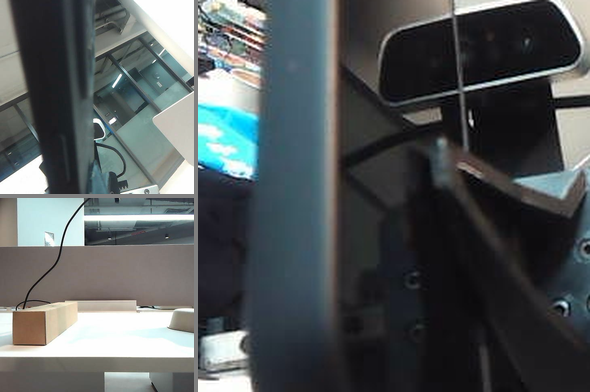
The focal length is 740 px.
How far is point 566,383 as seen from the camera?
0.16m

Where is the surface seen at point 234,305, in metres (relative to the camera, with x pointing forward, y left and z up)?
(0.797, 0.165, -0.116)

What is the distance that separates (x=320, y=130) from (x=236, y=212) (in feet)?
2.62

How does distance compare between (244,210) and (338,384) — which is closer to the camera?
(338,384)

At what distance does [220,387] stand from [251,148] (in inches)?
19.19

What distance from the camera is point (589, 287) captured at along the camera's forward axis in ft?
0.59

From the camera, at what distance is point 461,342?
0.15m

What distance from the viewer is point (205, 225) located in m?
0.82

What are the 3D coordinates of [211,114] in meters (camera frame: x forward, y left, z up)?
(1.213, 0.279, 0.125)

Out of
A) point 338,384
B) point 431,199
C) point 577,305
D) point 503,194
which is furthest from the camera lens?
point 577,305

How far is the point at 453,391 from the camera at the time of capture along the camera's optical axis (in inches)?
5.60

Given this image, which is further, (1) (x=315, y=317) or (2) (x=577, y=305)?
(2) (x=577, y=305)

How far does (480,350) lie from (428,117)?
10.5cm

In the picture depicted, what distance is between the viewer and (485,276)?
144 mm

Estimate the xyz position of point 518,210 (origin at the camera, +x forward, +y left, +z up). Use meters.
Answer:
(0.167, -0.028, -0.003)

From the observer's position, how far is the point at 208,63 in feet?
5.24

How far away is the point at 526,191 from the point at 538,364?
0.04m

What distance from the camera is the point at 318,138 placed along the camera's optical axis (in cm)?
8.1

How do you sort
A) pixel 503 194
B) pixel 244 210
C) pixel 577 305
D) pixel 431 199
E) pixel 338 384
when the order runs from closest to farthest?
pixel 338 384 < pixel 431 199 < pixel 503 194 < pixel 577 305 < pixel 244 210

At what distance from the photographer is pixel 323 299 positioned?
0.07 metres

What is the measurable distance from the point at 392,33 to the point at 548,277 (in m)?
0.10

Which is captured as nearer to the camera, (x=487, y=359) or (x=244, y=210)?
(x=487, y=359)
